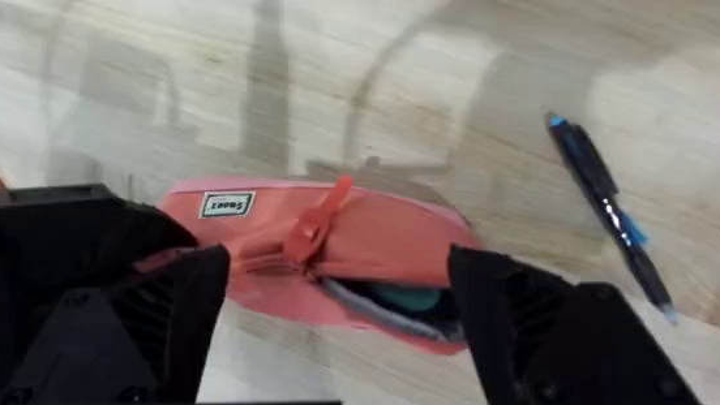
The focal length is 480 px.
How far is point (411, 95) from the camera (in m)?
0.30
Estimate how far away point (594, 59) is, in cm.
27.0
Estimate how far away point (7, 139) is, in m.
0.38
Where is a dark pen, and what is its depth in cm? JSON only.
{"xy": [581, 155], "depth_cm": 27.6}
